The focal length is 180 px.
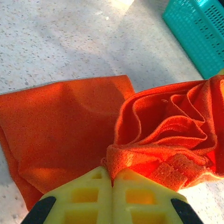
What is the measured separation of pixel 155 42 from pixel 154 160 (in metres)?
0.453

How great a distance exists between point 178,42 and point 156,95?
487 millimetres

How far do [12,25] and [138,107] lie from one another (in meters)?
0.248

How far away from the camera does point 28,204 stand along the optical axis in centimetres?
18.0

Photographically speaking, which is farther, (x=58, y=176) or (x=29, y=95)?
(x=29, y=95)

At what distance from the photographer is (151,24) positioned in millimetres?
525

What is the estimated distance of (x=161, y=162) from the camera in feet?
0.332

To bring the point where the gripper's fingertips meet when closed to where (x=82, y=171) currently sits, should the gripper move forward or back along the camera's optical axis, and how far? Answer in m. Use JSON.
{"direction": "forward", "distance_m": 0.124}

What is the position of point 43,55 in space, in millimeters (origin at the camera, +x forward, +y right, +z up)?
(275, -104, 86)

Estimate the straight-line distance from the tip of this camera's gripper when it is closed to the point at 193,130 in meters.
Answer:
0.076

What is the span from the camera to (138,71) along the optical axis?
0.384 m

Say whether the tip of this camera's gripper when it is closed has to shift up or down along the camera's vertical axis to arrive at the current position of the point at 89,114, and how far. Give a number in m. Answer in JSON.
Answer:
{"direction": "up", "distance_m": 0.031}

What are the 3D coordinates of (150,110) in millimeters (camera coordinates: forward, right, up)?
(151, 32, 1)

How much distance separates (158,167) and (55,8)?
0.356 meters

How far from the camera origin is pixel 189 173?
3.93 inches

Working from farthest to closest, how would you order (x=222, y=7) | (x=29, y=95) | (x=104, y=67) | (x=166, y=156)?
(x=222, y=7) > (x=104, y=67) > (x=29, y=95) > (x=166, y=156)

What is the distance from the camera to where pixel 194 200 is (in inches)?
11.72

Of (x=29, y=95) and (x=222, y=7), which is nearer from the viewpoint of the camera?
(x=29, y=95)

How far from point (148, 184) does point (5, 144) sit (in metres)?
0.176

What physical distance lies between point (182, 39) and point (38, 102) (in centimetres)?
49.2

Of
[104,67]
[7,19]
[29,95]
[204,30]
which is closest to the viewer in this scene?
[29,95]

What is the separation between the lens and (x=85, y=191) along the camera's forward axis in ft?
0.231

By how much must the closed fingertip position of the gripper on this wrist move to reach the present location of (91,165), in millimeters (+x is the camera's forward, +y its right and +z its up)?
(132, -26, -32)

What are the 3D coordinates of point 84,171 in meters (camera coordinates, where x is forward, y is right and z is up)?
(0.218, -0.033, -0.071)

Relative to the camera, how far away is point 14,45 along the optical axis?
25.6cm

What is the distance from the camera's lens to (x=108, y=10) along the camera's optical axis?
435mm

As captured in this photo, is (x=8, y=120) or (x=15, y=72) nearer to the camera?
(x=8, y=120)
